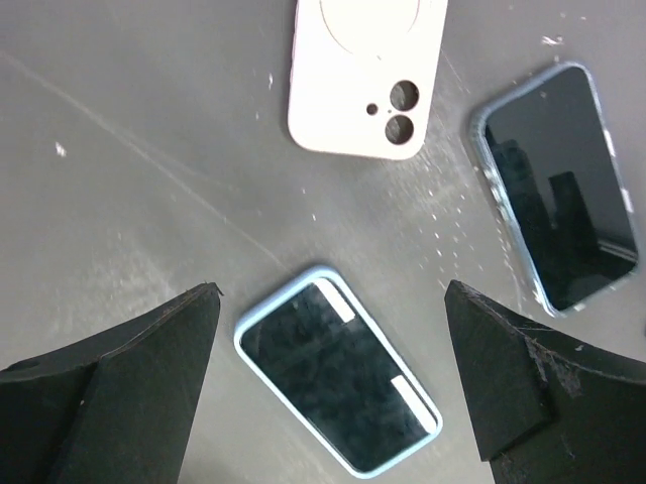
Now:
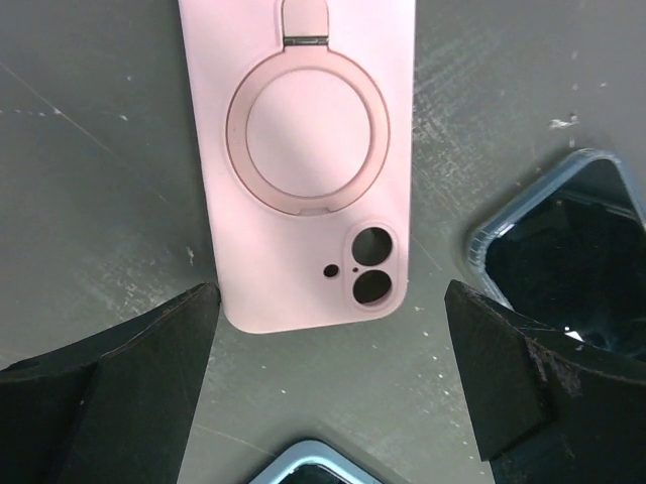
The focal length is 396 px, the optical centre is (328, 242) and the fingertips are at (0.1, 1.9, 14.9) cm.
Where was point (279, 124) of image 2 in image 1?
out of view
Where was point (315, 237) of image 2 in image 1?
[365, 77]
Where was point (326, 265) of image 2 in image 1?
[369, 103]
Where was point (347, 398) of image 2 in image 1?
[362, 237]
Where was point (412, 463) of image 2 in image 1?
[402, 314]
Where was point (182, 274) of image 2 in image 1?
[261, 92]
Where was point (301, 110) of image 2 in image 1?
out of view
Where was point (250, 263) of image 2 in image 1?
[316, 83]
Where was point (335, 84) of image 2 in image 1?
out of view
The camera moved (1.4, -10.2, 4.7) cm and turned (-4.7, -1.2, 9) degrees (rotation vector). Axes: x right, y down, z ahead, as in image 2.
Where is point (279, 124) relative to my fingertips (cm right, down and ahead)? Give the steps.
Same point in image 1: out of view, so can't triangulate
Estimated depth ≈ 13.2 cm
Right of the camera = (x - centre x) * depth / focal length = (279 - 328) * 13.2 / 396 = -1.6 cm
Down from the camera = (y - centre y) * depth / focal length = (124 - 242) * 13.2 / 396 = -3.9 cm
Offset = (right, down, depth) - fingertips = (-1.6, -3.9, 13.2) - (0.1, 1.9, 14.9) = (-1.7, -5.8, -1.7) cm
Would the fingertips close on that exact spot? no
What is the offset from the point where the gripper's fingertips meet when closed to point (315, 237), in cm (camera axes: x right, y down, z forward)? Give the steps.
Same point in image 1: (365, 77)
Lens distortion: small
Without the rotation = (365, 77) rotated by (4.7, 1.2, -9) degrees = (345, 33)
Parallax in y = 33 - 237 = -204 px
Pixels from centre = 33 - 242 = -209 px
Depth = (focal length * move down - pixels from centre * move ahead) / parallax = (396 * (-10.2) - (-209) * 4.7) / (-204) = (-4039.2 - (-982.3)) / (-204) = -3056.9 / (-204) = 15.0 cm
Right of the camera = (x - centre x) * depth / focal length = (315 - 328) * 15.0 / 396 = -0.5 cm
Down from the camera = (y - centre y) * depth / focal length = (237 - 242) * 15.0 / 396 = -0.2 cm
Offset = (right, down, depth) - fingertips = (-0.5, -0.2, 15.0) - (0.1, 1.9, 14.9) = (-0.6, -2.1, 0.1) cm
Would the fingertips close on that exact spot? no
